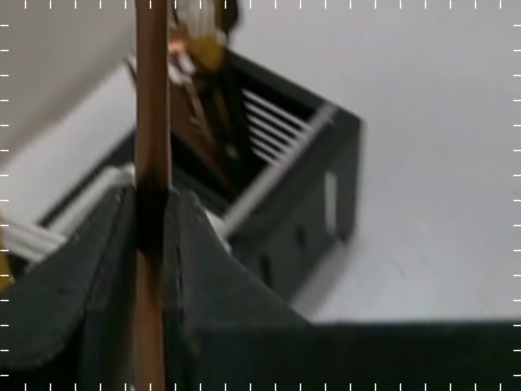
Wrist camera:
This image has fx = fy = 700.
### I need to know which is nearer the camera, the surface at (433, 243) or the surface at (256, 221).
surface at (256, 221)

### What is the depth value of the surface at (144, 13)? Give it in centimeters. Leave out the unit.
14.2

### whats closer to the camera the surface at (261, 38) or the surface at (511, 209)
surface at (511, 209)

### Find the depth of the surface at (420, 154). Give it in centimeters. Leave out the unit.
53.0

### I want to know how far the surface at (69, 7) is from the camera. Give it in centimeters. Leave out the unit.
52.6

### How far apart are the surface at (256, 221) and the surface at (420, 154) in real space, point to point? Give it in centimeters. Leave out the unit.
21.2

